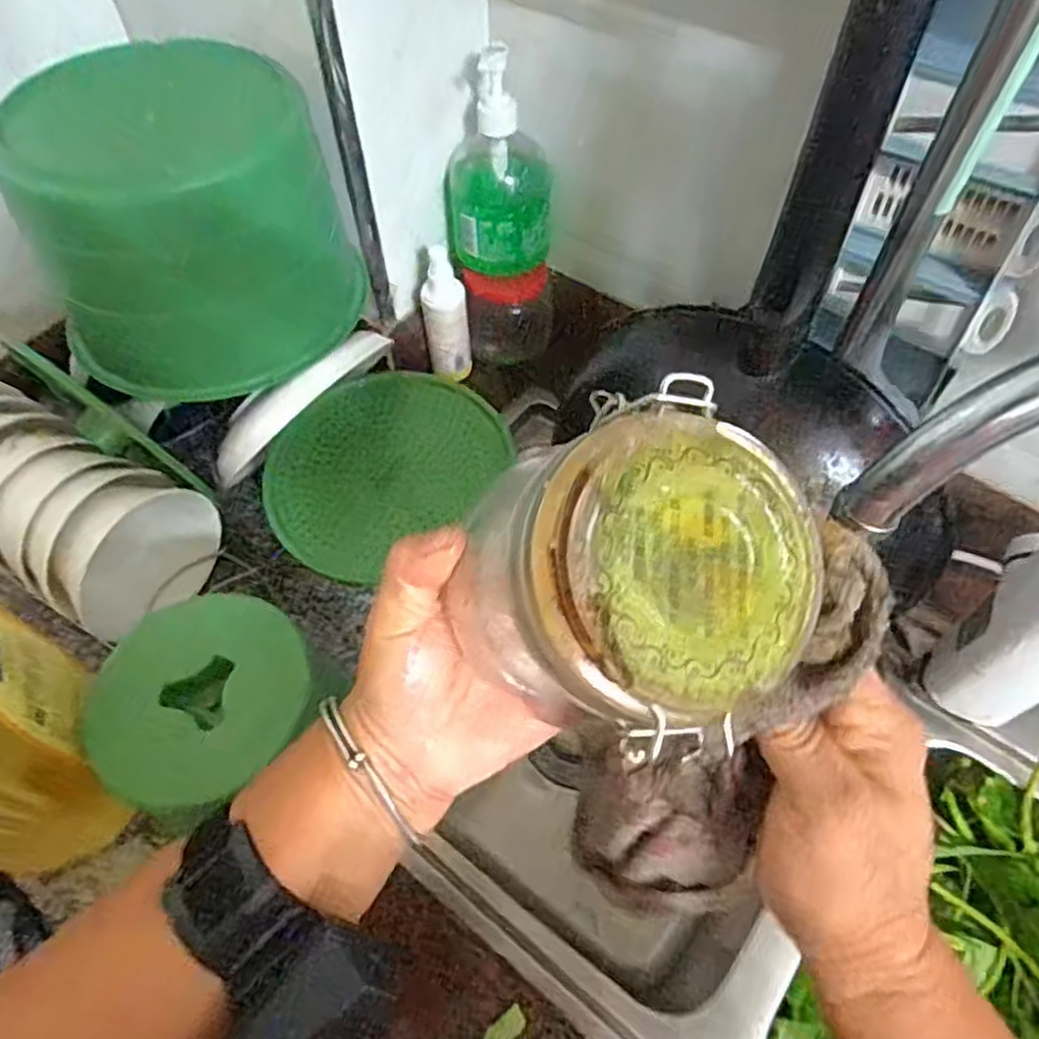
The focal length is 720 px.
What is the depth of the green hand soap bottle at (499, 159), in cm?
57.5
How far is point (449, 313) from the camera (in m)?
0.63
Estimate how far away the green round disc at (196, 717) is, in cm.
40.9
